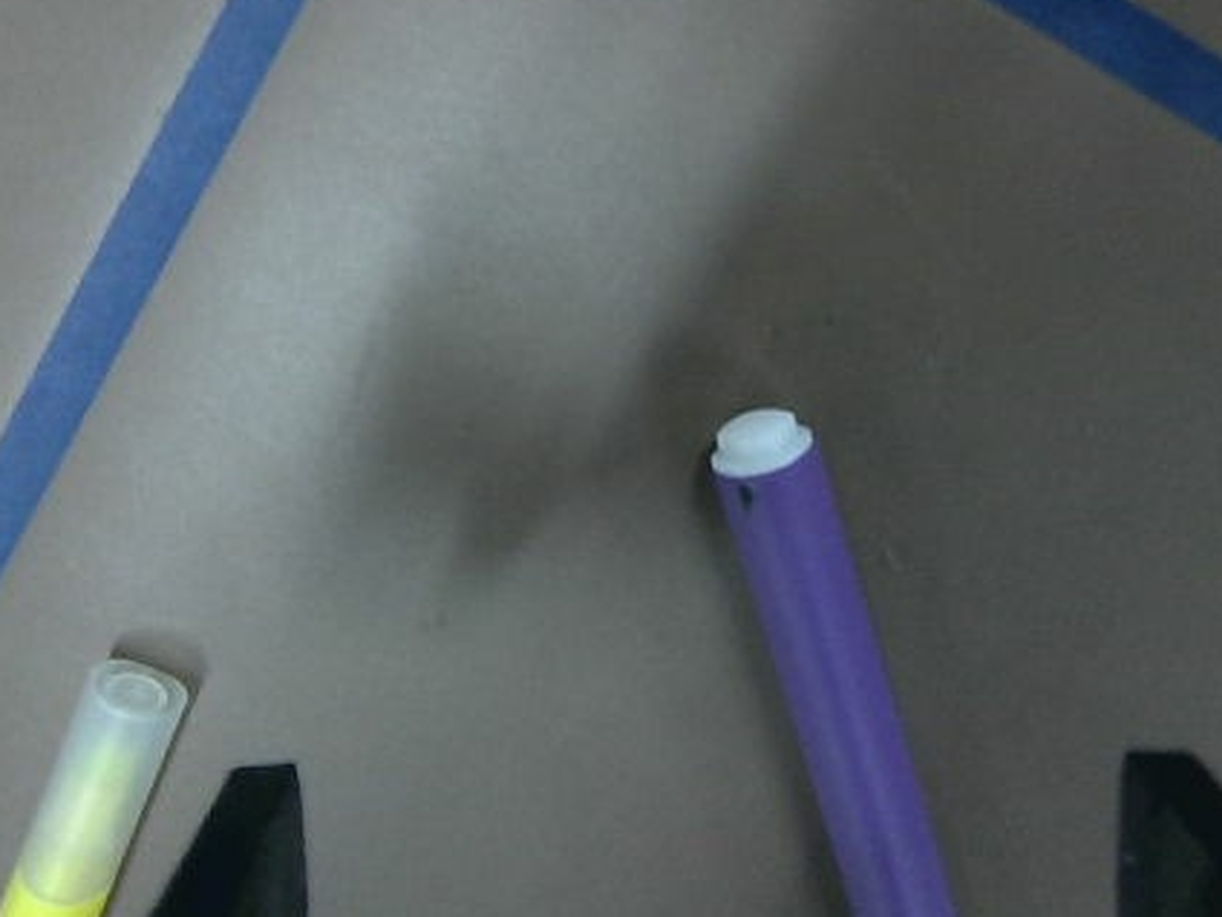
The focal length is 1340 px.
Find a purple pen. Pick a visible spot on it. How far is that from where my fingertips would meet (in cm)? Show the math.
Where the fingertips would meet: pixel (702, 787), depth ≈ 16.0 cm
Purple pen: pixel (768, 462), depth ≈ 19.2 cm
Ahead = object depth - fingertip depth = 19.2 - 16.0 = 3.2 cm
Right of the fingertips ≈ 1.2 cm
Down from the fingertips ≈ -3.5 cm
Distance = √(ahead² + right² + down²) = √(3.2² + 1.2² + (-3.5)²) = 4.9 cm
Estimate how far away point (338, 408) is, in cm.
20.5
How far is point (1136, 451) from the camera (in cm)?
20.3
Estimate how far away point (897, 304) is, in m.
0.199
